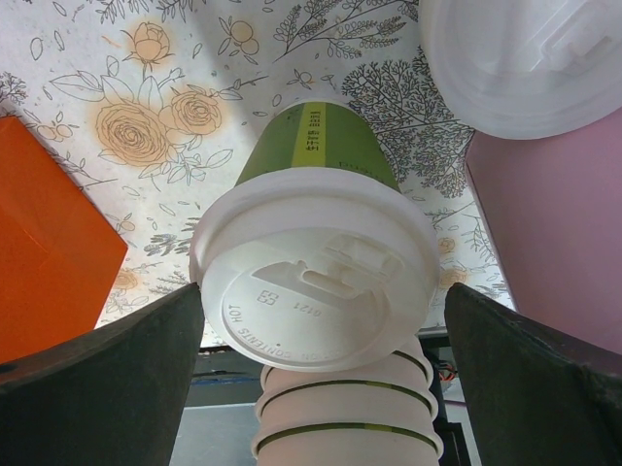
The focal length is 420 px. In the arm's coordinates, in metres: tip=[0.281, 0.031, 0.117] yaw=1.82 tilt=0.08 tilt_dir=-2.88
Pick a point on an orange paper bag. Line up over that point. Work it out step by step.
Orange paper bag: pixel (17, 248)
Going straight down, the gripper lands at: (323, 289)
Offset right in the picture ≈ -0.156 m
Offset up in the picture ≈ -0.032 m (measured parallel to the ground, though from here the point appears above the landing spot)
Picture right, in the arm's axes = (cos(yaw), sin(yaw)) = (cos(1.82), sin(1.82)) = (-0.247, 0.969)
Picture up, in the arm's axes = (-sin(yaw), cos(yaw)) = (-0.969, -0.247)
Move = offset right × picture right + offset up × picture up = -0.156 × (-0.247, 0.969) + (-0.032) × (-0.969, -0.247) = (0.070, -0.143) m
New position = tip + move = (0.281, 0.031) + (0.070, -0.143) = (0.351, -0.112) m
Distance to move = √(0.070² + (-0.143)²) = 0.159 m
Already lined up (within 0.02 m)? 0.159 ≥ 0.02, so no
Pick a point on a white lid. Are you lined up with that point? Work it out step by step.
White lid: pixel (314, 256)
Going straight down, the gripper lands at: (323, 289)
Offset right in the picture ≈ -0.002 m
Offset up in the picture ≈ 0.024 m
Picture right, in the arm's axes = (cos(yaw), sin(yaw)) = (cos(1.82), sin(1.82)) = (-0.247, 0.969)
Picture up, in the arm's axes = (-sin(yaw), cos(yaw)) = (-0.969, -0.247)
Move = offset right × picture right + offset up × picture up = -0.002 × (-0.247, 0.969) + 0.024 × (-0.969, -0.247) = (-0.023, -0.008) m
New position = tip + move = (0.281, 0.031) + (-0.023, -0.008) = (0.258, 0.023) m
Distance to move = √((-0.023)² + (-0.008)²) = 0.024 m
Lined up (within 0.02 m)? 0.024 ≥ 0.02, so no
